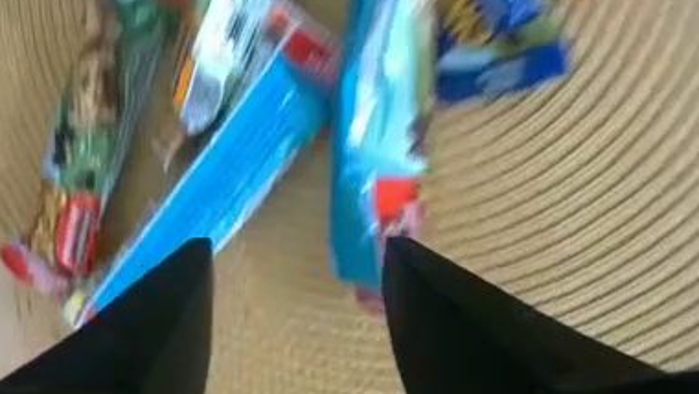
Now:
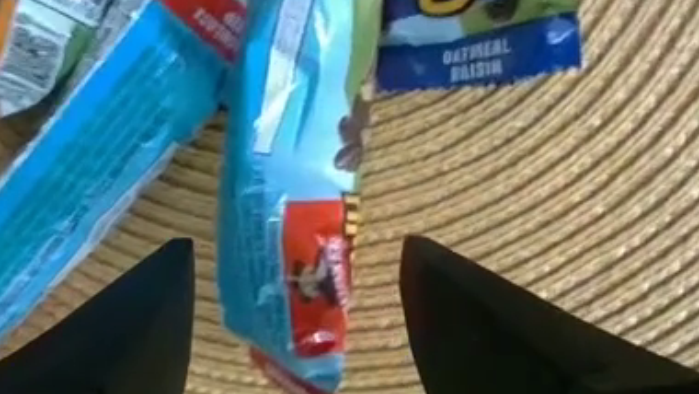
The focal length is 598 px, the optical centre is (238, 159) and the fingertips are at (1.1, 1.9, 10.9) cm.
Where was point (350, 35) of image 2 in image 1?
[411, 68]
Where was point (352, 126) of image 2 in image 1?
[417, 128]
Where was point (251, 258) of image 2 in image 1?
[352, 217]
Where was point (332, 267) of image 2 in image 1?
[409, 222]
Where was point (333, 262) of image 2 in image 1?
[410, 219]
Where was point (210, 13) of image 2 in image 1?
[317, 58]
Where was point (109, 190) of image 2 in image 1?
[255, 179]
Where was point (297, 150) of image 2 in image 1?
[379, 146]
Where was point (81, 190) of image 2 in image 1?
[237, 180]
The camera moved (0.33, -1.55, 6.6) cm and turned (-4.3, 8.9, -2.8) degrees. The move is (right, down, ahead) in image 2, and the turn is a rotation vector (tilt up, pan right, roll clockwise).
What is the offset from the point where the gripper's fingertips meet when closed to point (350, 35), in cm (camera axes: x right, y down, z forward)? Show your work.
In image 1: (411, 68)
Lens distortion: small
Without the rotation = (411, 68) rotated by (4.3, -8.9, 2.8) degrees = (321, 31)
Disparity in x = 321 − 350 = -29 px
Pixels from centre = 321 − 238 = 83 px
Depth = (focal length × move right − pixels from centre × move ahead) ÷ disparity = (598 × 0.33 − 83 × 6.6) ÷ (-29) = (197.34 − 547.8) ÷ (-29) = -350.46 ÷ (-29) = 12.1 cm
Right of the camera = (x − centre x) × depth ÷ focal length = (350 − 238) × 12.1 ÷ 598 = 2.3 cm
Down from the camera = (y − centre y) × depth ÷ focal length = (35 − 159) × 12.1 ÷ 598 = -2.5 cm
From the fingertips = (right, down, depth) − fingertips = (2.3, -2.5, 12.1) − (1.1, 1.9, 10.9) = (1.2, -4.4, 1.2) cm
Between the fingers? no
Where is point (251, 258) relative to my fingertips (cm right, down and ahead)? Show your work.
In image 1: (352, 217)
Lens distortion: small
Without the rotation = (352, 217) rotated by (4.3, -8.9, 2.8) degrees = (256, 174)
Disparity in y = 174 − 258 = -84 px
Pixels from centre = 174 − 159 = 15 px
Depth = (focal length × move down − pixels from centre × move ahead) ÷ disparity = (598 × (-1.55) − 15 × 6.6) ÷ (-84) = (-926.9 − 99) ÷ (-84) = -1025.9 ÷ (-84) = 12.2 cm
Right of the camera = (x − centre x) × depth ÷ focal length = (251 − 238) × 12.2 ÷ 598 = 0.3 cm
Down from the camera = (y − centre y) × depth ÷ focal length = (258 − 159) × 12.2 ÷ 598 = 2.0 cm
From the fingertips = (right, down, depth) − fingertips = (0.3, 2.0, 12.2) − (1.1, 1.9, 10.9) = (-0.8, 0.1, 1.3) cm
Between the fingers? maybe
